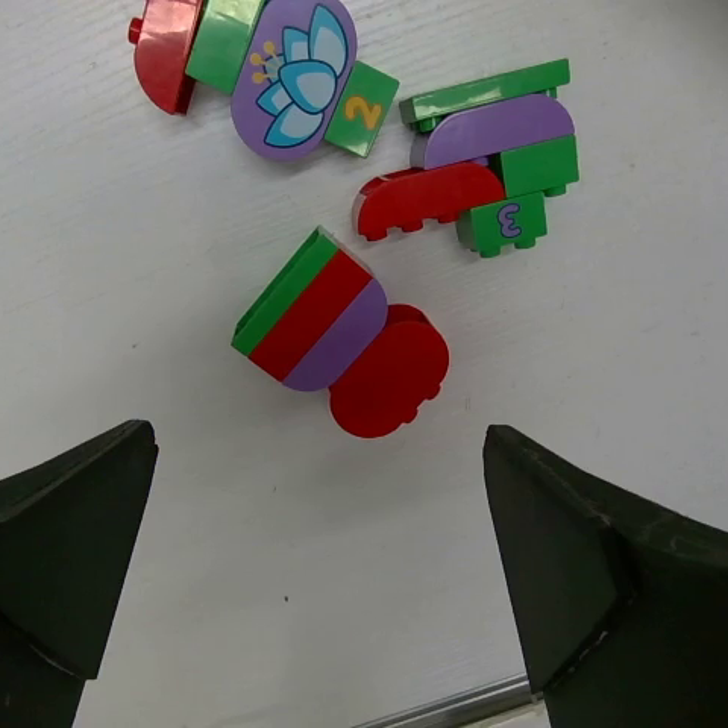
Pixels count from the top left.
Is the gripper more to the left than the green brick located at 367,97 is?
Yes.
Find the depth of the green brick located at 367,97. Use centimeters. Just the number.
23.2
